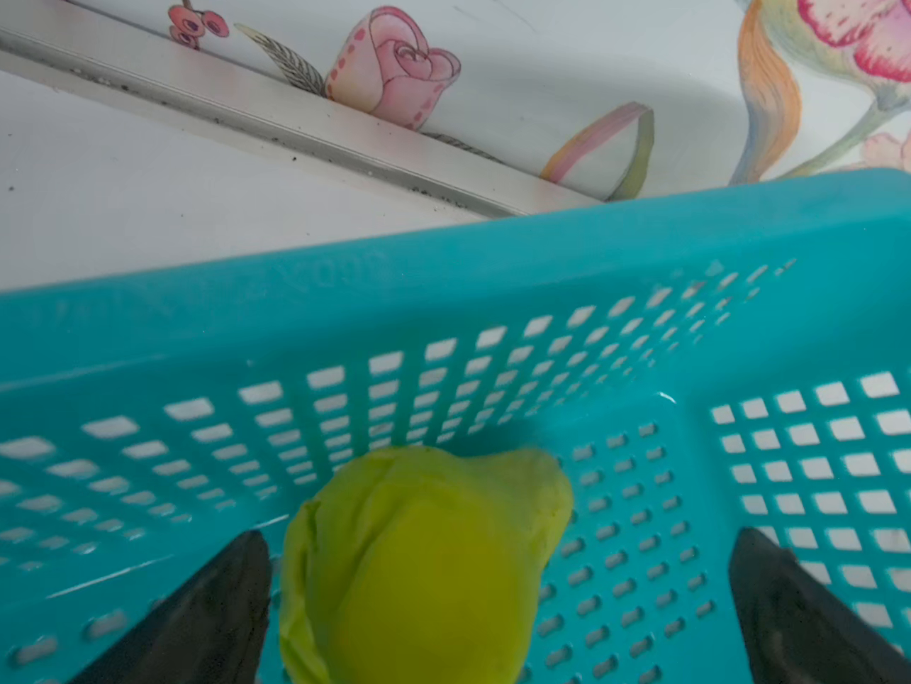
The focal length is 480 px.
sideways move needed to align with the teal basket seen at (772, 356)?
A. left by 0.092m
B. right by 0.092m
B
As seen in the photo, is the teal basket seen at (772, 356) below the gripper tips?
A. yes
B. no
B
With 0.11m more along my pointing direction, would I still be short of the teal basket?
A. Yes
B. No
B
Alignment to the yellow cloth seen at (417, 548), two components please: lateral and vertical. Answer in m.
Left by 0.017m and up by 0.000m.
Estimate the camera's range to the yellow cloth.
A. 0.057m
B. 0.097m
B
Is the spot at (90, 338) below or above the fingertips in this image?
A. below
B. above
B
